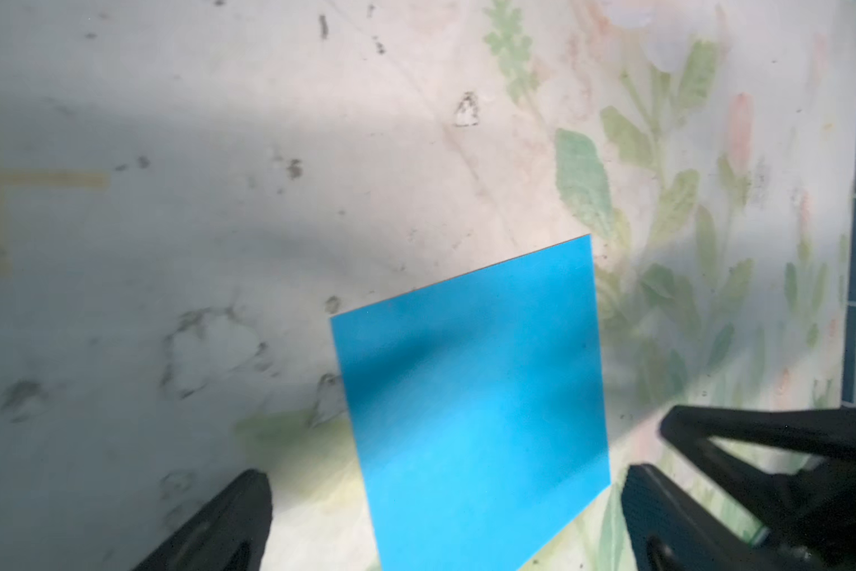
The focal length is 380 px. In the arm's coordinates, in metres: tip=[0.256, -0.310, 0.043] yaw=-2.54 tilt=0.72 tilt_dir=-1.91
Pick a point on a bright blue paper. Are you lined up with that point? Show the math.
Bright blue paper: at (473, 359)
Where the gripper would land, going straight down: (393, 423)
Error right in the image: about 0.031 m
Error up in the image: about 0.014 m
Image right, in the arm's axes = (cos(yaw), sin(yaw)) = (cos(-2.54), sin(-2.54)) = (-0.824, -0.566)
Image up, in the arm's axes = (-sin(yaw), cos(yaw)) = (0.566, -0.824)
Move = error right * image right + error up * image up = 0.031 * (-0.824, -0.566) + 0.014 * (0.566, -0.824) = (-0.018, -0.029) m
New position = tip + move = (0.256, -0.310) + (-0.018, -0.029) = (0.238, -0.339) m
Length of the move = sqrt((-0.018)^2 + (-0.029)^2) = 0.034 m
Lined up (within 0.02 m)? 0.034 >= 0.02, so no
